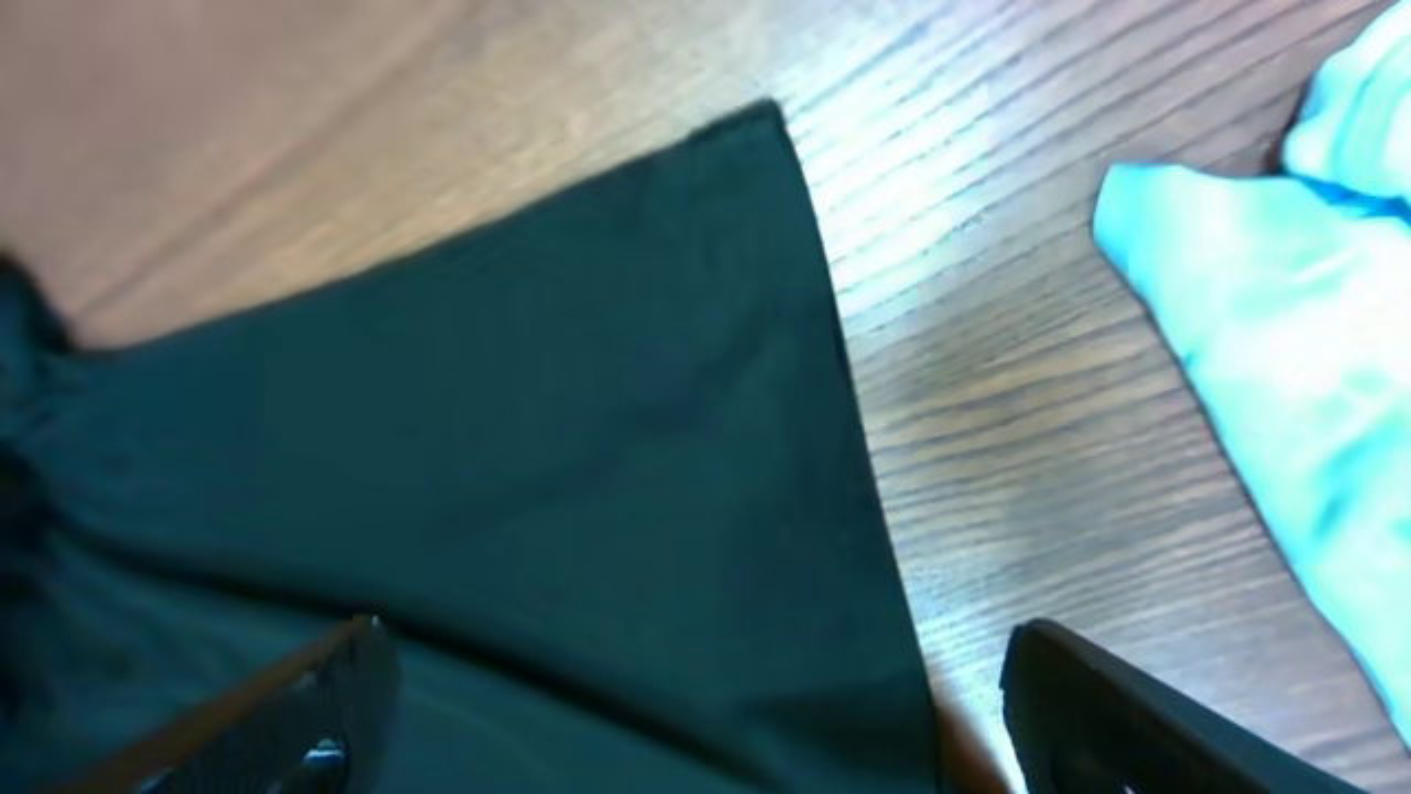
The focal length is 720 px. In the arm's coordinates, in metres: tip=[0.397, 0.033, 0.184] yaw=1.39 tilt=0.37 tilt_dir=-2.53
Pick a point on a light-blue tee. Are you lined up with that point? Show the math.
Light-blue tee: at (1277, 287)
Going straight down, the gripper lands at: (834, 405)
Gap right in the image ≈ 0.132 m
Gap up in the image ≈ 0.047 m
Image right, in the arm's axes = (cos(yaw), sin(yaw)) = (cos(1.39), sin(1.39)) = (0.180, 0.984)
Image up, in the arm's axes = (-sin(yaw), cos(yaw)) = (-0.984, 0.180)
Move = gap right × image right + gap up × image up = 0.132 × (0.180, 0.984) + 0.047 × (-0.984, 0.180) = (-0.022, 0.138) m
New position = tip + move = (0.397, 0.033) + (-0.022, 0.138) = (0.375, 0.171) m
Distance to move = √((-0.022)² + 0.138²) = 0.140 m
Lined up (within 0.02 m)? 0.140 ≥ 0.02, so no
